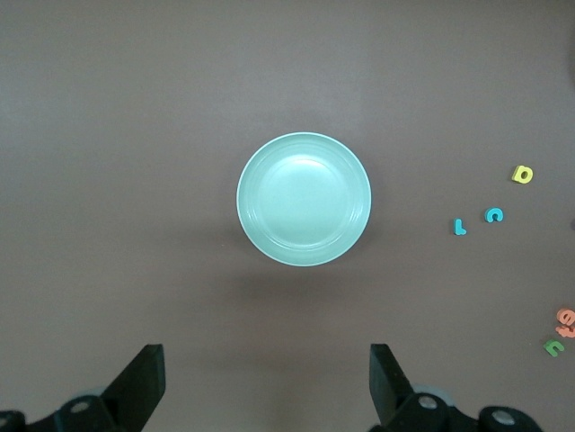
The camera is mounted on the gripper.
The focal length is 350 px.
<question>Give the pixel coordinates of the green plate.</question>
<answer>(304, 198)</answer>
